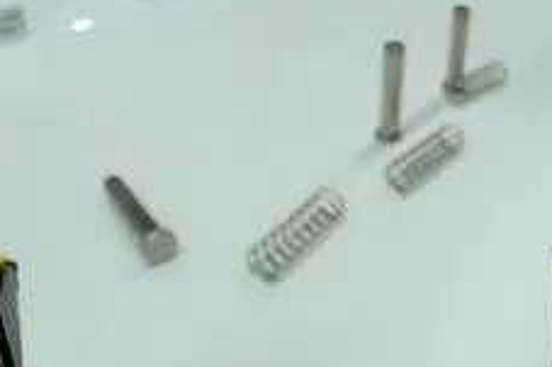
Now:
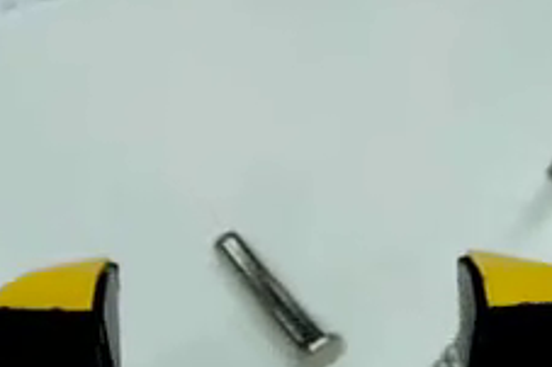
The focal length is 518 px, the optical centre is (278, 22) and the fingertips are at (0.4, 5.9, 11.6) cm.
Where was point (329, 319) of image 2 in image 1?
[184, 229]
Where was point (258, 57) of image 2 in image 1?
[165, 76]
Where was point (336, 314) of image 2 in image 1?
[187, 227]
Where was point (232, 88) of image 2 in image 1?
[141, 97]
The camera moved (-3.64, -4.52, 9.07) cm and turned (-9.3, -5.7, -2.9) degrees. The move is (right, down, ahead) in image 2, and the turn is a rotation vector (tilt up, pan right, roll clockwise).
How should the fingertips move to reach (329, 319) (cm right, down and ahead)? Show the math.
Match in image 1: (184, 229)
Lens distortion: too large to triangulate
Depth ~ 15.1 cm
Right of the camera ~ 1.7 cm
Down from the camera ~ 9.9 cm
Offset = (right, down, depth) - fingertips = (1.7, 9.9, 15.1) - (0.4, 5.9, 11.6) = (1.3, 4.0, 3.5) cm
Between the fingers? no
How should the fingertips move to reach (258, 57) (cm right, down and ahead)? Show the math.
Match in image 1: (165, 76)
Lens distortion: small
Corrected for the turn = (165, 76) rotated by (9.3, 5.7, 2.9) degrees = (218, -13)
Shift in y = -13 - 57 = -70 px
Pixels from centre = -13 - 22 = -35 px
Depth = (focal length * move down - pixels from centre * move ahead) / shift = (518 * (-4.52) - (-35) * 9.07) / (-70) = (-2341.36 - (-317.45)) / (-70) = -2023.91 / (-70) = 28.9 cm
Right of the camera = (x - centre x) * depth / focal length = (258 - 278) * 28.9 / 518 = -1.1 cm
Down from the camera = (y - centre y) * depth / focal length = (57 - 22) * 28.9 / 518 = 2.0 cm
Offset = (right, down, depth) - fingertips = (-1.1, 2.0, 28.9) - (0.4, 5.9, 11.6) = (-1.5, -3.9, 17.3) cm
Between the fingers? no
